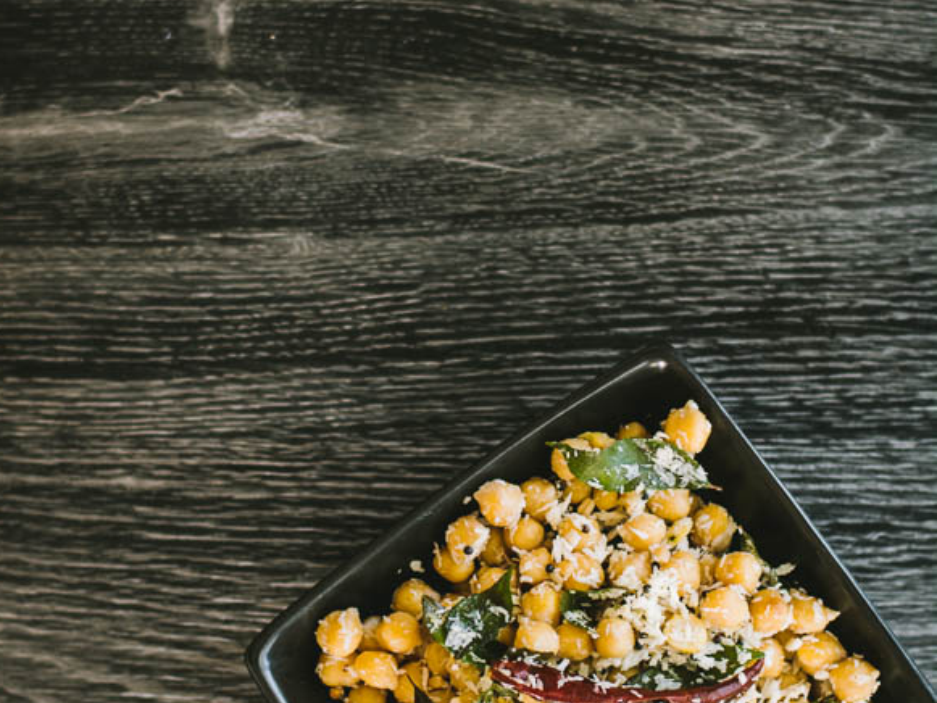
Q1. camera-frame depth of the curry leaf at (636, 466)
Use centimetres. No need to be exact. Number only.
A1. 48

